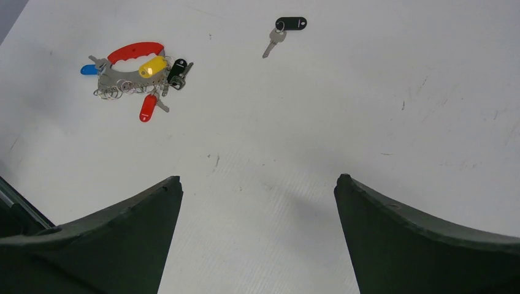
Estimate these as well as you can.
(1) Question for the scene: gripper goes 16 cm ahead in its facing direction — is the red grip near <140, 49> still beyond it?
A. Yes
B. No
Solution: A
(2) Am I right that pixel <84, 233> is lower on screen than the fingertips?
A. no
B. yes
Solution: B
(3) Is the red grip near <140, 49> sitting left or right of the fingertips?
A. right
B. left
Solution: B
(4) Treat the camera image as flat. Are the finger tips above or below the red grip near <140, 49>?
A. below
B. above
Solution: A
